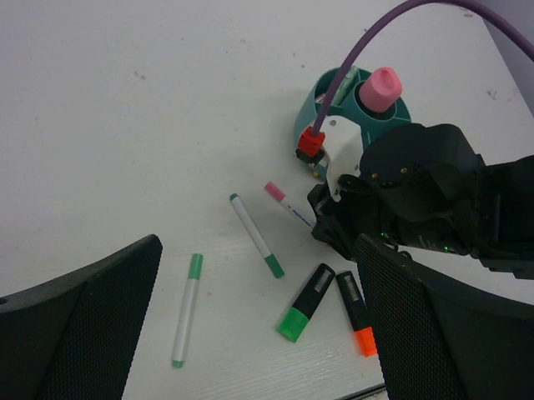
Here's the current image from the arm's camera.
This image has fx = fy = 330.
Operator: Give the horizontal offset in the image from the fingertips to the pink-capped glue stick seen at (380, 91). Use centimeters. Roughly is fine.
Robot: Maybe 13cm right.
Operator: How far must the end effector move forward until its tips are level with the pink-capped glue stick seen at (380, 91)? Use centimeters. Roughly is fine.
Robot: 26cm more.
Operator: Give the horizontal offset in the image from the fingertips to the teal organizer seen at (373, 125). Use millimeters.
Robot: It's 134mm right.
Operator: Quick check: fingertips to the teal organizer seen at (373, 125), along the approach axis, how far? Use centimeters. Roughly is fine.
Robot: Roughly 26cm ahead of the tips.
